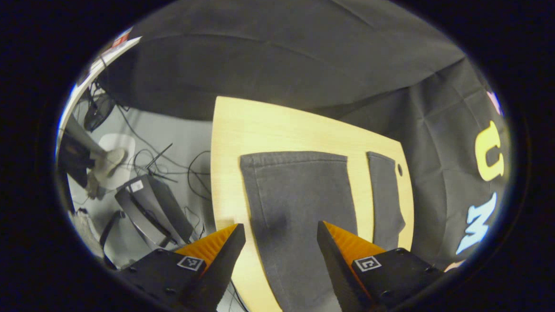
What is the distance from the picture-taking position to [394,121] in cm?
91.2

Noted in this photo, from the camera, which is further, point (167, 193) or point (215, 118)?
point (167, 193)

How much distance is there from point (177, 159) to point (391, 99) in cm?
185.9

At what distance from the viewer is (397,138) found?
34.77 inches

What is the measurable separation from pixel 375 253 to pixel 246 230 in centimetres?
19.1

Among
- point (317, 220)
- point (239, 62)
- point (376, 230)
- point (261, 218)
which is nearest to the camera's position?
point (261, 218)

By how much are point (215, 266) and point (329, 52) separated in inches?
37.01

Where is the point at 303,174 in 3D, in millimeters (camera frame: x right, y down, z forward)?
(51, 41, 291)

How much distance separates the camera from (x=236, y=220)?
207 mm

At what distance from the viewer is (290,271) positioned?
0.198m

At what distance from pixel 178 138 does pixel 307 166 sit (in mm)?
1184

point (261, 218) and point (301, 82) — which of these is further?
point (301, 82)

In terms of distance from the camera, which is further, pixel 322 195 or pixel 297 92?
pixel 297 92

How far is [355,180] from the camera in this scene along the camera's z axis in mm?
363

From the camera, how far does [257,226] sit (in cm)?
21.5

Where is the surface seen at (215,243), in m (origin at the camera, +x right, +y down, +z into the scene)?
(-0.050, 0.079, 0.095)

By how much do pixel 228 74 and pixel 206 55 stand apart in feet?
0.668

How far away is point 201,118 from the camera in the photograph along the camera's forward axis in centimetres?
115.9

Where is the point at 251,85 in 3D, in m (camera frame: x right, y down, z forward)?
(-0.166, -0.509, 0.859)

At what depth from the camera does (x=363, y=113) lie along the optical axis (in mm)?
1251

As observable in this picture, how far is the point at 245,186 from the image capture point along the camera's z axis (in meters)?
0.233

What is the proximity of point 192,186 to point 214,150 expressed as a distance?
1021 millimetres

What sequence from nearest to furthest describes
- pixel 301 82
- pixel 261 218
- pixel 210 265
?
pixel 210 265
pixel 261 218
pixel 301 82
